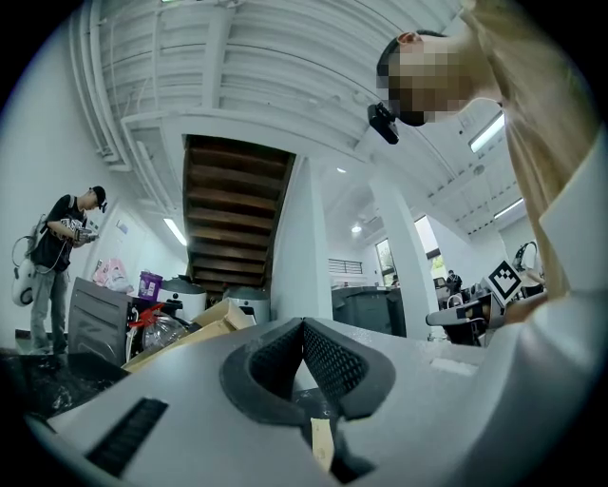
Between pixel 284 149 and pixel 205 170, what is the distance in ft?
3.27

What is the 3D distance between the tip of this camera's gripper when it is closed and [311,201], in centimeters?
116.7

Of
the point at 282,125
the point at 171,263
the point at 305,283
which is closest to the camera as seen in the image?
the point at 305,283

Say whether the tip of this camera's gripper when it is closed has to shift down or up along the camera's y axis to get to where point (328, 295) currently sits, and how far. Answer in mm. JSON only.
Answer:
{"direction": "down", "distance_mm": 266}

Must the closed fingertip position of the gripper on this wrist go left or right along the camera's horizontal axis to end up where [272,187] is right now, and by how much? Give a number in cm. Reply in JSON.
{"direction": "left", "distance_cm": 41.6}

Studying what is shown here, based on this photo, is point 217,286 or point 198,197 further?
point 217,286

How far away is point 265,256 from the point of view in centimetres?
224.8

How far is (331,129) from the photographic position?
4.549 feet

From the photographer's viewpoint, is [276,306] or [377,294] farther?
[276,306]

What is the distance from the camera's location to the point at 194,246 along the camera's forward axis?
1.88 m

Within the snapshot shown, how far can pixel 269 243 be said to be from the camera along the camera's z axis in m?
2.12

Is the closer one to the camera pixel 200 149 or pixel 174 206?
pixel 200 149

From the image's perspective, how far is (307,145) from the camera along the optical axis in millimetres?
1324

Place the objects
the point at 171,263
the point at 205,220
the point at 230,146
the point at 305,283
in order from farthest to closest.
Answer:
the point at 171,263
the point at 205,220
the point at 230,146
the point at 305,283

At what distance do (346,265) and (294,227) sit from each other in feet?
14.68

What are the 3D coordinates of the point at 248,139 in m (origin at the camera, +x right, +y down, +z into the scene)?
(-0.577, -1.080, 1.224)

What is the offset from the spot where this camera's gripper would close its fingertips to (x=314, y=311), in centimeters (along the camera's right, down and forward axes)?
(5.6, 36.5, 73.8)

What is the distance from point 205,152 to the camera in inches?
51.01

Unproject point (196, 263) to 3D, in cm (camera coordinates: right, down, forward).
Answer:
(-177.2, 31.6, 201.1)

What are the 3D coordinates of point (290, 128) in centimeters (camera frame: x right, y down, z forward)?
(-14.3, -114.5, 119.0)

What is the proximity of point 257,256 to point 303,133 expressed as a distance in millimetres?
1783

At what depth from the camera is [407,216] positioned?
1.29 metres

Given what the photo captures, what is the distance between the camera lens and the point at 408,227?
1199 millimetres

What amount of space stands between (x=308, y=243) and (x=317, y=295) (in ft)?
1.41

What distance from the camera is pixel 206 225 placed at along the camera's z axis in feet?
6.04

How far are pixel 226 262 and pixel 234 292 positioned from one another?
98.7 cm

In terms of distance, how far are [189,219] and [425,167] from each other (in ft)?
11.70
